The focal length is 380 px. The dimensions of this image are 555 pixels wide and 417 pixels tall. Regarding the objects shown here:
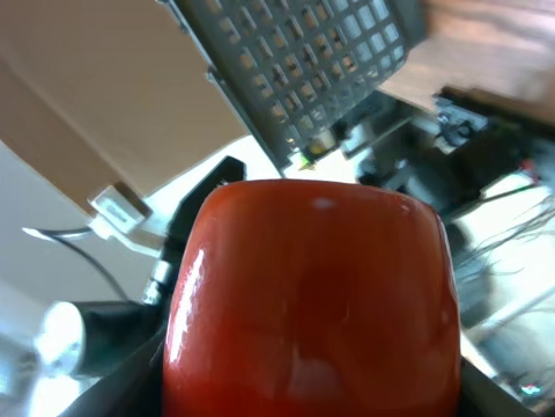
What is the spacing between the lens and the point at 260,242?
68 mm

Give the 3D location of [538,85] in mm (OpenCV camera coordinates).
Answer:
(272, -128, 372)

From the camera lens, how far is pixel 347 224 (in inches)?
2.68

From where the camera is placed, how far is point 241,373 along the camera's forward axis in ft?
0.203

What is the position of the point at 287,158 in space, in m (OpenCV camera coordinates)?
(0.014, -0.066, 0.491)

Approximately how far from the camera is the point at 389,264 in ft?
0.217

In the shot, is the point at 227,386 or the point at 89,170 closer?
the point at 227,386

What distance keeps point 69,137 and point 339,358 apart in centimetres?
94.3

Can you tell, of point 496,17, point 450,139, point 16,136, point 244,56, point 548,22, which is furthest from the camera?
point 16,136

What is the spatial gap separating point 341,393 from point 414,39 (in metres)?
0.539

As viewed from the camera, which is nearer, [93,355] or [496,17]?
[93,355]

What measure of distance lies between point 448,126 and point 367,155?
1.909 metres

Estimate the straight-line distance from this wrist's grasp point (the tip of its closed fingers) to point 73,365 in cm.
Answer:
25.7

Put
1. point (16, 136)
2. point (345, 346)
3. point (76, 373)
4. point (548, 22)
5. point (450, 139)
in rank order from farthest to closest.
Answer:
point (16, 136) → point (450, 139) → point (548, 22) → point (76, 373) → point (345, 346)

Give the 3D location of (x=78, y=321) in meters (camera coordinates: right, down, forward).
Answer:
(-0.152, 0.086, 0.295)

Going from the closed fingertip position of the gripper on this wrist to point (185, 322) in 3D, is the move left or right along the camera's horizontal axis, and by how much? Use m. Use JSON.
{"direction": "left", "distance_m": 0.022}

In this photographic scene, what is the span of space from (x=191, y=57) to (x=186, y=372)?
91.1 centimetres

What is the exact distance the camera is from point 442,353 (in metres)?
0.065

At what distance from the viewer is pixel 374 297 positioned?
6.4 centimetres

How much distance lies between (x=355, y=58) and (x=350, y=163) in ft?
6.404

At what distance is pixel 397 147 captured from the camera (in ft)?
7.968

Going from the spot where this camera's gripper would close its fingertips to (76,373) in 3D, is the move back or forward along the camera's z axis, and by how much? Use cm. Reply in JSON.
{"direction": "forward", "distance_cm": 18.9}

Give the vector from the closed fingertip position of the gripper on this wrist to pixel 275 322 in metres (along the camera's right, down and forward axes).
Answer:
(-0.006, -0.015, -0.032)

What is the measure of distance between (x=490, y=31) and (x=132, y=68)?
72.7 cm

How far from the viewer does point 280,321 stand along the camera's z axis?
63 mm

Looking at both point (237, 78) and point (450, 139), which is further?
point (450, 139)

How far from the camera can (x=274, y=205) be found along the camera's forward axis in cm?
7.1
